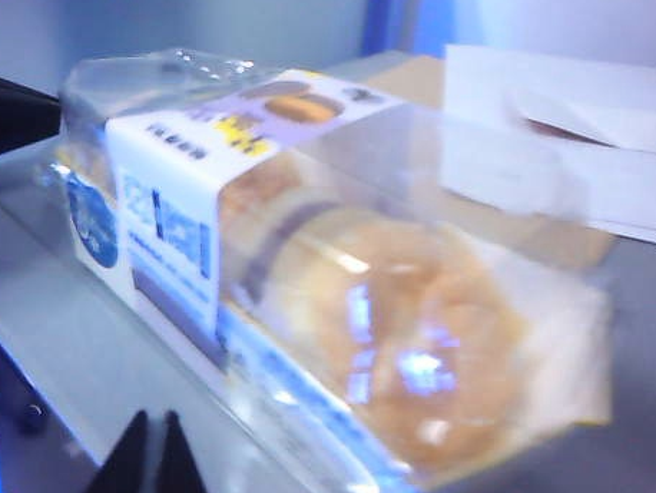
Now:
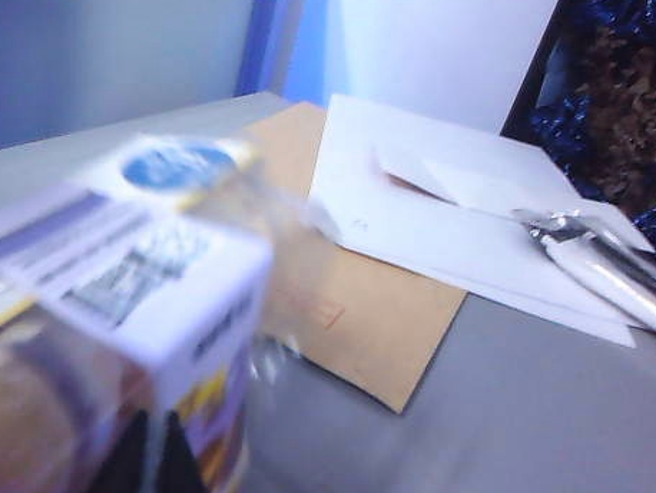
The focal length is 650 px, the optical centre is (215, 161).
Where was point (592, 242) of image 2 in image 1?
out of view
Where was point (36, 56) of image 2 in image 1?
[158, 41]
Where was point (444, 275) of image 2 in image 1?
[599, 217]
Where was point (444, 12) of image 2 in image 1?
out of view
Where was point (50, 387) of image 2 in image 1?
moved
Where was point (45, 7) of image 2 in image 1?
out of view
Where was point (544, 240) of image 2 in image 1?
out of view
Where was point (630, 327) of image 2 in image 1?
out of view
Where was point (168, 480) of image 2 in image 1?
on the gripper
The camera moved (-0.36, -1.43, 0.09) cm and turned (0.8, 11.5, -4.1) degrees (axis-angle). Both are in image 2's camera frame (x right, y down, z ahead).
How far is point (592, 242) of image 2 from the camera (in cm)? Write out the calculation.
Match in image 1: out of view, so can't triangulate
Depth by eye ≈ 31.3 cm
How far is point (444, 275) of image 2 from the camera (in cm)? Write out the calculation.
Match in image 1: (599, 217)
Lens distortion: small
With the camera's turn undone = (599, 217) rotated by (-0.8, -11.5, 4.1) degrees = (436, 241)
Shift in y = 241 − 275 = -34 px
Pixels from centre = 241 − 161 = 80 px
Depth = (focal length × move down − pixels from centre × move ahead) / shift = (650 × (-1.43) − 80 × 0.09) / (-34) = (-929.5 − 7.2) / (-34) = -936.7 / (-34) = 27.6 cm
